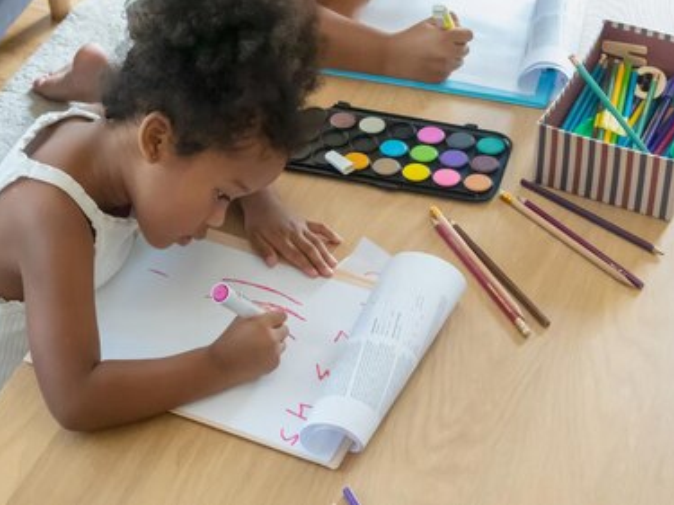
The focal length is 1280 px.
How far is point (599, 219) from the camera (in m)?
1.16
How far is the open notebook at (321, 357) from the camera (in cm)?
104.4
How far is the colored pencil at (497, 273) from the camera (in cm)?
109.6
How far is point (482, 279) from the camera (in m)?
1.10
